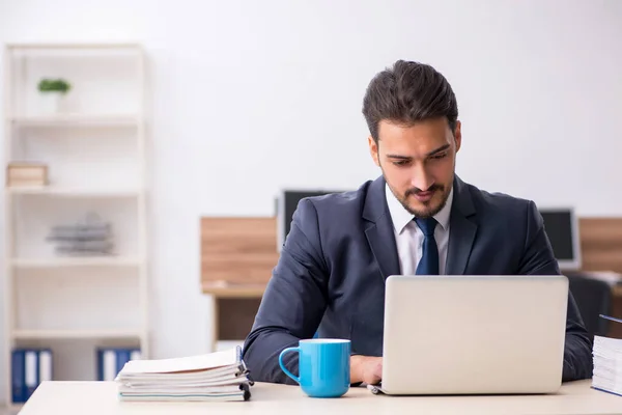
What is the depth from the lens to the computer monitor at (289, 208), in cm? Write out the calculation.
Edges: (277, 251), (339, 190)
Physical size across the line of sight ≈ 40.1 cm
Size in pixels = √((339 − 277)² + (251 − 190)²) = 87 px
Focal length ≈ 870 px
Depth = focal length × physical size / size in pixels = 870 × 40.1 / 87 = 401.0 cm
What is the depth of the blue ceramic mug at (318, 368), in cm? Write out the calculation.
Edges: (279, 366), (350, 366)
Physical size across the line of sight ≈ 11.4 cm
Size in pixels = 350 − 279 = 71 px
Depth = focal length × physical size / size in pixels = 870 × 11.4 / 71 = 139.7 cm
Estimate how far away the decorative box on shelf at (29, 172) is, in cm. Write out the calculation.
Edges: (7, 174), (47, 174)
Physical size across the line of sight ≈ 21.5 cm
Size in pixels = 47 − 7 = 40 px
Depth = focal length × physical size / size in pixels = 870 × 21.5 / 40 = 467.6 cm
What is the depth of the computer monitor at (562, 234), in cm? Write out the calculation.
Edges: (556, 207), (576, 269)
Physical size across the line of sight ≈ 32.7 cm
Size in pixels = √((576 − 556)² + (269 − 207)²) = 65 px
Depth = focal length × physical size / size in pixels = 870 × 32.7 / 65 = 437.7 cm
